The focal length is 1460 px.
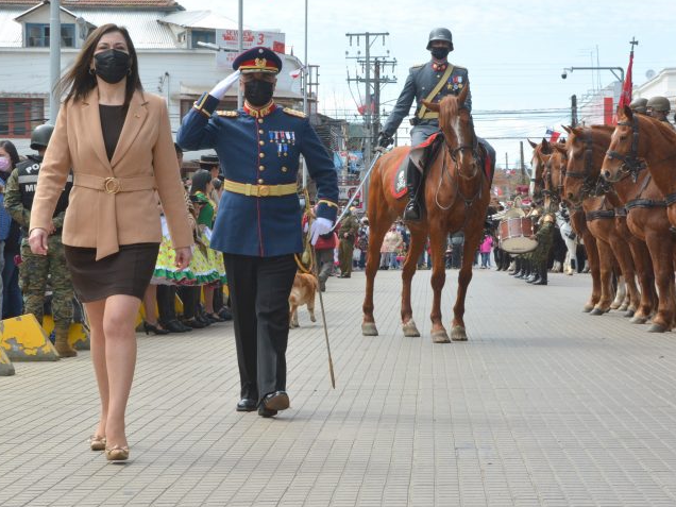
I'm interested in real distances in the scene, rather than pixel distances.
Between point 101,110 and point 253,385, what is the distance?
2.58 metres

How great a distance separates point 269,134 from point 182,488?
339cm

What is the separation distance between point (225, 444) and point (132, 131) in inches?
72.8

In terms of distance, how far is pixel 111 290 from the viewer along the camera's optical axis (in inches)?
305

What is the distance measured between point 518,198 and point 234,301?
30.7 metres

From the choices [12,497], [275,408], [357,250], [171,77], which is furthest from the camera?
[171,77]

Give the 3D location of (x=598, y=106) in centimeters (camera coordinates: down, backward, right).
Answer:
(-714, -7124, 1270)

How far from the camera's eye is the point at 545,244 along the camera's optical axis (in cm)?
3262

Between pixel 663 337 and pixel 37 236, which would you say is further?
pixel 663 337

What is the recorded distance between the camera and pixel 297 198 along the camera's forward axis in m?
9.78

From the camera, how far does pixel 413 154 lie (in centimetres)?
1620

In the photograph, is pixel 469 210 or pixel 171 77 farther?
pixel 171 77

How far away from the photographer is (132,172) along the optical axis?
25.9 feet

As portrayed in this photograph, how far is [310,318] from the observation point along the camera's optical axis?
19.6 meters

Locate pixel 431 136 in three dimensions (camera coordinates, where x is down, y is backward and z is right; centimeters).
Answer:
(-130, -1621, 103)

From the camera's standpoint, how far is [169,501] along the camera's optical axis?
658cm

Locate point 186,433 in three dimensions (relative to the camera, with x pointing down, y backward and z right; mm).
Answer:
(1072, -8707, -904)

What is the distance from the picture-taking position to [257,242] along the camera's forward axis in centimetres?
959

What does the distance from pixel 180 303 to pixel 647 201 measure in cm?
602

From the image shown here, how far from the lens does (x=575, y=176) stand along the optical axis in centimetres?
1949

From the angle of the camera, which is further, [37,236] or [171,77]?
[171,77]

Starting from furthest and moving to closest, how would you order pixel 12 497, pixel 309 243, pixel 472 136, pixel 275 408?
pixel 472 136 → pixel 309 243 → pixel 275 408 → pixel 12 497

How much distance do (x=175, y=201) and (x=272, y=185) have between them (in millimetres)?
1640
